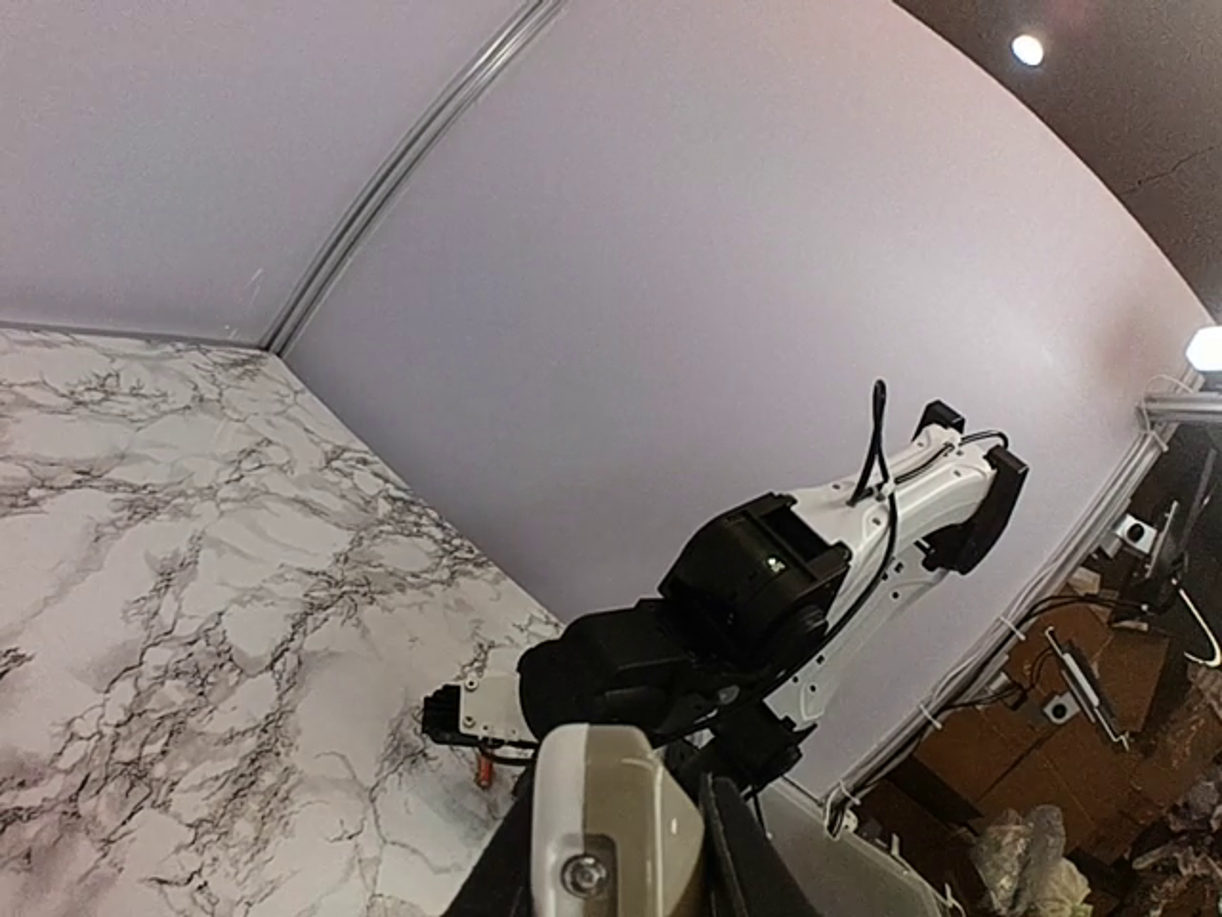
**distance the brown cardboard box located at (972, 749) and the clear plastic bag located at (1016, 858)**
19.6 inches

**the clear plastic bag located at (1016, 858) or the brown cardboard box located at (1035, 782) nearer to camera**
The clear plastic bag

